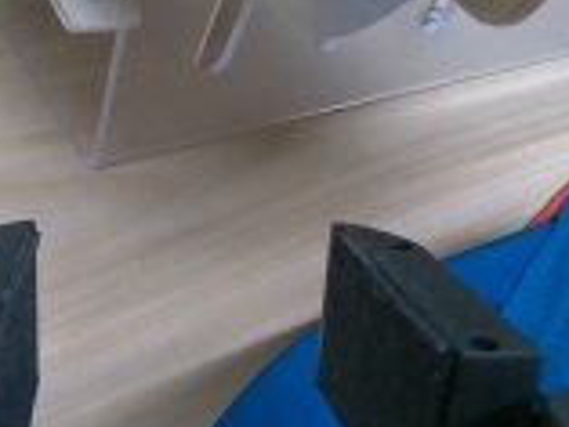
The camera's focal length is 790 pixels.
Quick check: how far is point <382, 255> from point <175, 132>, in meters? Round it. 0.12 meters
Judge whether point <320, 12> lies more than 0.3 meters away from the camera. no
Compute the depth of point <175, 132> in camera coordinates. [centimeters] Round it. Maybe 21 centimeters.
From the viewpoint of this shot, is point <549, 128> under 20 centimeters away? no
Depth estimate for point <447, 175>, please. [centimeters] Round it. Point <447, 175> sits about 25 centimeters away.
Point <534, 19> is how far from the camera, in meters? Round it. Maybe 0.28 meters.
